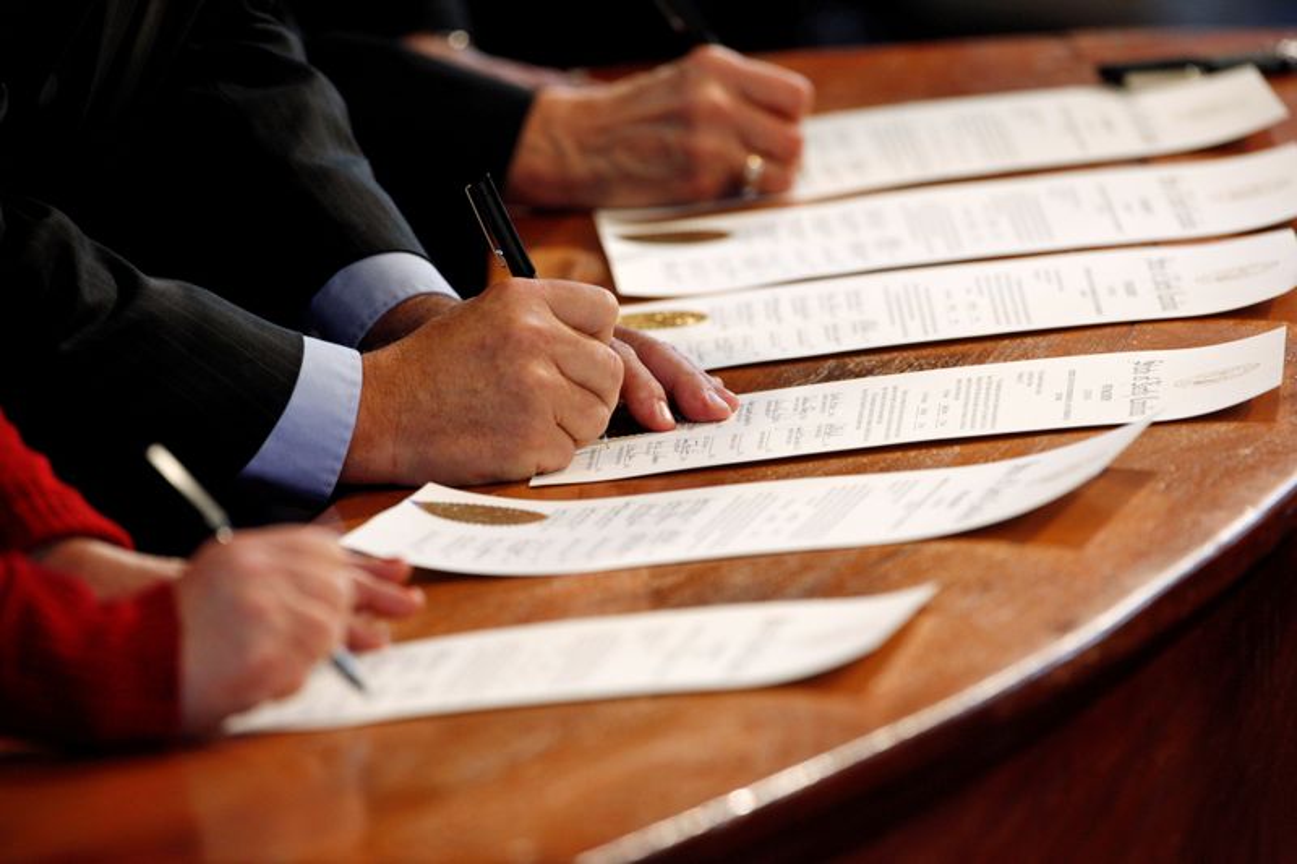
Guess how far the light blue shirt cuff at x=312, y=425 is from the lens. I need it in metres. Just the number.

1.119

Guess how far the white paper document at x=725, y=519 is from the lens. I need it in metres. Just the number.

1.042

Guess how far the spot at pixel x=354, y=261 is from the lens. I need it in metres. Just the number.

1.325

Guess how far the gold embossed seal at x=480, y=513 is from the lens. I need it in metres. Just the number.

1.073

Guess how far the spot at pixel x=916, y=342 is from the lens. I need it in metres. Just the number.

1.230

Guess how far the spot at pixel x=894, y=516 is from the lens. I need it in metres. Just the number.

1.027

